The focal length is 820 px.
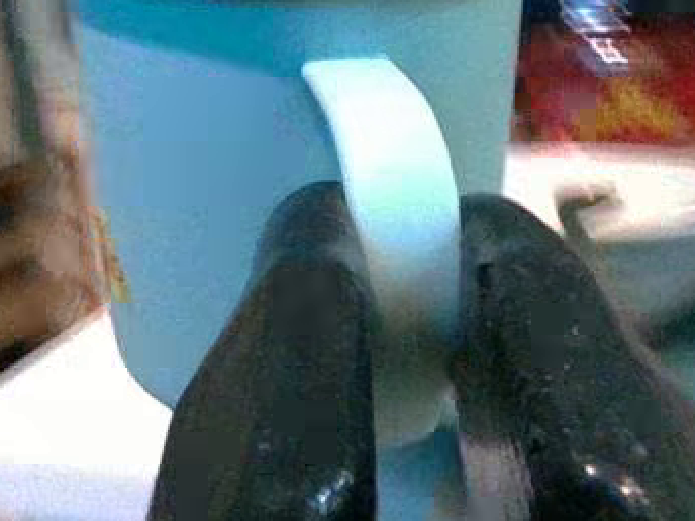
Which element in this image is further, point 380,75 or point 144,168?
point 144,168

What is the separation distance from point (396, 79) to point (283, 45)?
16 mm

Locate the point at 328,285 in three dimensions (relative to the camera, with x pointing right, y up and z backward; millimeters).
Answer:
(-2, -2, -72)

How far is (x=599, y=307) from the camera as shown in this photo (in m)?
0.07

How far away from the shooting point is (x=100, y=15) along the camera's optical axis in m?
0.12

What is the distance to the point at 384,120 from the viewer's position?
91 mm

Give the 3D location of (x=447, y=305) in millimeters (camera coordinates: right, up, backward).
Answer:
(10, -5, -86)

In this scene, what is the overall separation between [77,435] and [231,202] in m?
0.27

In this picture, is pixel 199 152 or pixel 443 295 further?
pixel 199 152

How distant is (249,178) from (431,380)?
1.62 inches

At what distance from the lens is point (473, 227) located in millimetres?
85

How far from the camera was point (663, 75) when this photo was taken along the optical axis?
55.2 centimetres

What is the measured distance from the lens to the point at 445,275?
0.09 meters

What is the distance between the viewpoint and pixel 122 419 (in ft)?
1.19

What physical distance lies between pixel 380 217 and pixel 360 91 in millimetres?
19

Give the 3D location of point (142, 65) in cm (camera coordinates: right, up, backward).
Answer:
(-2.9, 2.8, -11.4)

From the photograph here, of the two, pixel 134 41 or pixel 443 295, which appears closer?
pixel 443 295

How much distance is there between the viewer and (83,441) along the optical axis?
0.35 m

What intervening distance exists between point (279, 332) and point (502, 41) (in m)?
0.08

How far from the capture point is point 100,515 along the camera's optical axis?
0.33m

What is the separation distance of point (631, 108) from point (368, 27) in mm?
505
